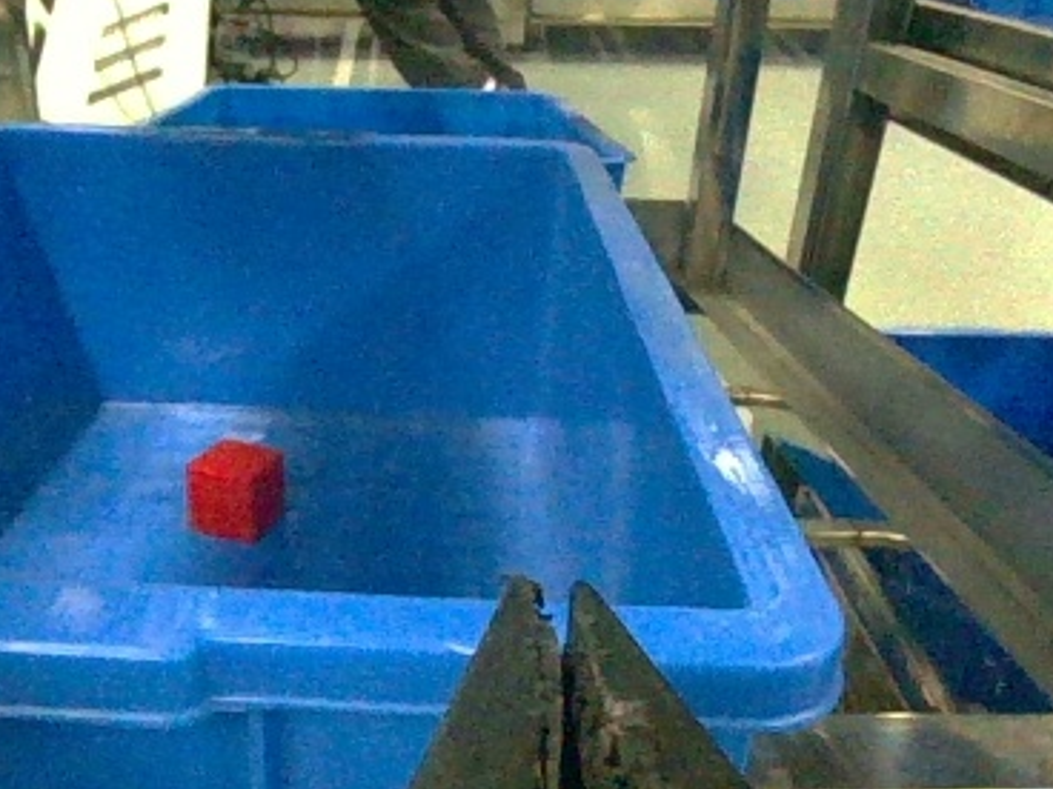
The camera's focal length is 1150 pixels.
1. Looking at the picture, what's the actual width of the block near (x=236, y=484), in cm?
around 4.8 centimeters
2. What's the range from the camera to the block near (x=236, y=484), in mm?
around 544 millimeters
